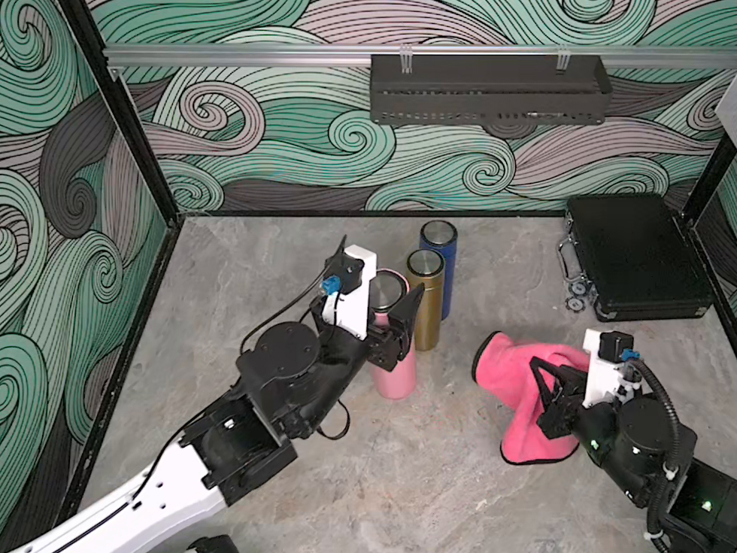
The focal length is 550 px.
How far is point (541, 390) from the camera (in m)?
0.71
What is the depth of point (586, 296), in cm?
108.2
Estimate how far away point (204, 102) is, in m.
1.06
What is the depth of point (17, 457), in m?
0.79
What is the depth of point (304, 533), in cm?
81.1
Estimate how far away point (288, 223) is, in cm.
122.0
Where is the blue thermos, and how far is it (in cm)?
(440, 235), 90.2 cm
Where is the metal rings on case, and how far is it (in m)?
(582, 294), 1.092 m
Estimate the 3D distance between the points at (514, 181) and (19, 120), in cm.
91.4
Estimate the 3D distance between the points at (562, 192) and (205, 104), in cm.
78.4
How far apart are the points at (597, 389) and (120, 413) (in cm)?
77.8
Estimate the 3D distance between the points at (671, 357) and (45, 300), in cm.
106.7
